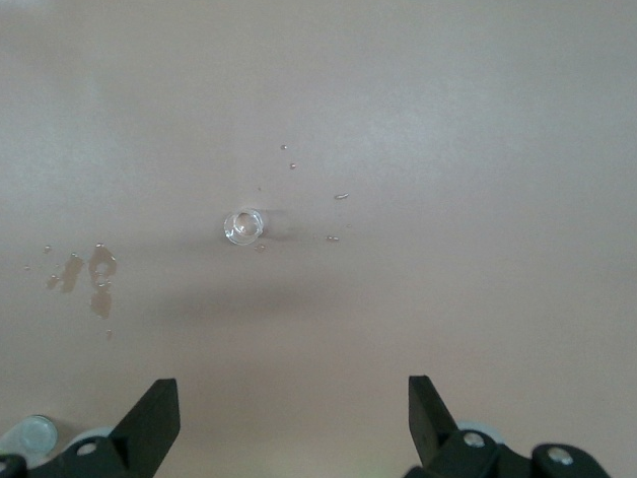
Operator: Range to the spot at pixel (508, 369)? Measure in mm. Return JSON.
Robot: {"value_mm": 646}
Operator: Depth of the spot at pixel (267, 287) from the viewer? Measure in mm. Return JSON.
Robot: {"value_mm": 637}
Operator: What's the camera's distance to the spot at pixel (109, 88)? Measure in mm. Return JSON.
Robot: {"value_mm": 594}
